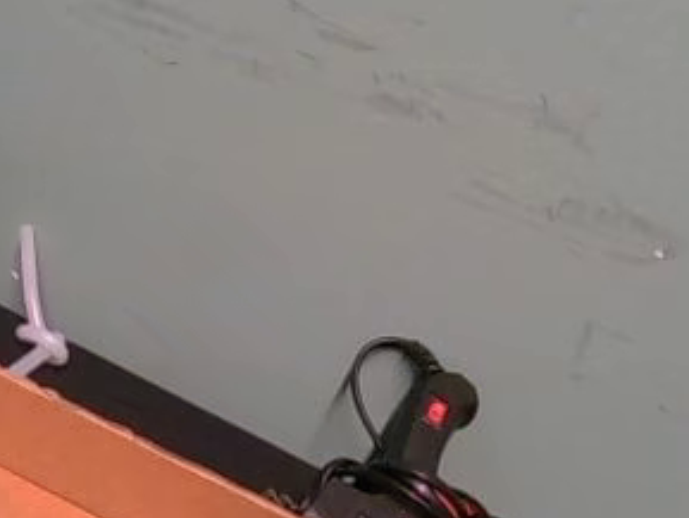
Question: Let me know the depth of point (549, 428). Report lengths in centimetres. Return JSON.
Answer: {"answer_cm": 41.5}

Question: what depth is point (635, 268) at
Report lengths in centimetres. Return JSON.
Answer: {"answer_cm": 38.7}

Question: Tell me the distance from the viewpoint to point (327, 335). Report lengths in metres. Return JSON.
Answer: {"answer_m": 0.425}

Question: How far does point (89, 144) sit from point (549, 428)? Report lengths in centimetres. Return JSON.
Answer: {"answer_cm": 24.2}

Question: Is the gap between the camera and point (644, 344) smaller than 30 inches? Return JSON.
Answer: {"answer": true}

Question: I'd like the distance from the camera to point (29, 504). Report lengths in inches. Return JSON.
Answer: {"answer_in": 13.4}

